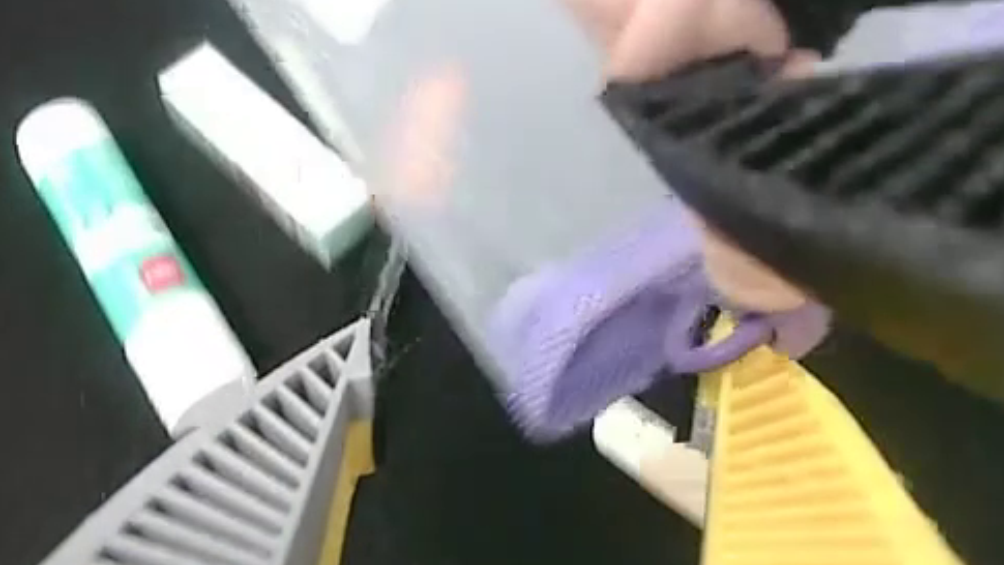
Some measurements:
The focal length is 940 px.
the white eraser length = 6.4cm.
the white eraser grip opening = 1.9cm.
Euclidean the glue stick at (127, 268)–the white eraser at (272, 154) = 4.1cm.
